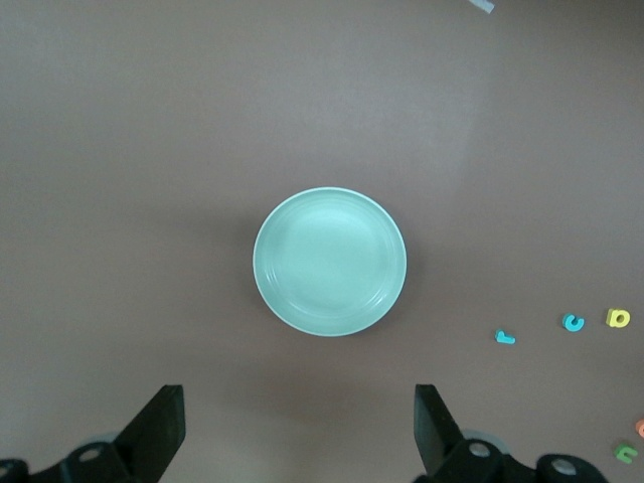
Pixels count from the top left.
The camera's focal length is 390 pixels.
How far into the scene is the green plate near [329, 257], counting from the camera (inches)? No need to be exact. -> I'd estimate 21 in.
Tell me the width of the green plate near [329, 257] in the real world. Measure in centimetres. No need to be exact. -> I'd say 20 cm.
